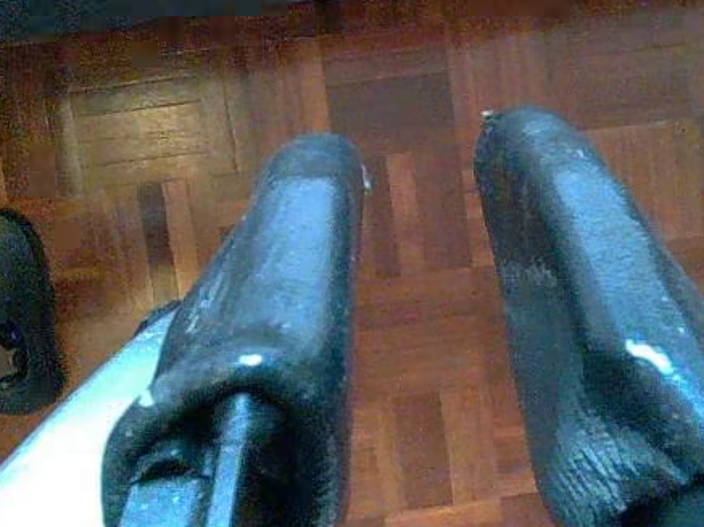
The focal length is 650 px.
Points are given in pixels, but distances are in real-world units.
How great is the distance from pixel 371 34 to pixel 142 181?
0.282 meters

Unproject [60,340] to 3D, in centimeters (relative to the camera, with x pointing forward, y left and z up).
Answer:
(72.1, 30.5, -8.0)

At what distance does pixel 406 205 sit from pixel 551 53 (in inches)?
8.79

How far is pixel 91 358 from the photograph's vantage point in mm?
719

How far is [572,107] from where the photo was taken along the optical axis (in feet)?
2.194

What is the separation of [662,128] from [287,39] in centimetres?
41.5

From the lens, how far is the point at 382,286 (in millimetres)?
706

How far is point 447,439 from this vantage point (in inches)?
28.76

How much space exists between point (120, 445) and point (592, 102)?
0.688 m

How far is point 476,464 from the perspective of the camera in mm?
733

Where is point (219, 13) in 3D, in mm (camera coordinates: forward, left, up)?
(622, 127, 241)

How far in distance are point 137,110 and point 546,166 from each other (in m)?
0.671

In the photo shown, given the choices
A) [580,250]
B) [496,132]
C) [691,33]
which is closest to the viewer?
[580,250]

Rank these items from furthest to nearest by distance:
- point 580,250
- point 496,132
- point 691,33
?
point 691,33, point 496,132, point 580,250

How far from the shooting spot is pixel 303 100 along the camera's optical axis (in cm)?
67.4

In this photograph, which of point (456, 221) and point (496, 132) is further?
point (456, 221)

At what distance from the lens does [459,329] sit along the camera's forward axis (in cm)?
70.8

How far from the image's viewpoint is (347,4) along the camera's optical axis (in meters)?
0.653

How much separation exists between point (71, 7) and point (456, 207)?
1.348 ft

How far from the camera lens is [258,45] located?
2.179 feet

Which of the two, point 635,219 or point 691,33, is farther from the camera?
point 691,33

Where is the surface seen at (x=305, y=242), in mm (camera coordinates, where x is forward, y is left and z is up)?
(65, 5, 2)

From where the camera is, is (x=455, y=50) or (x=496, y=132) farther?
(x=455, y=50)
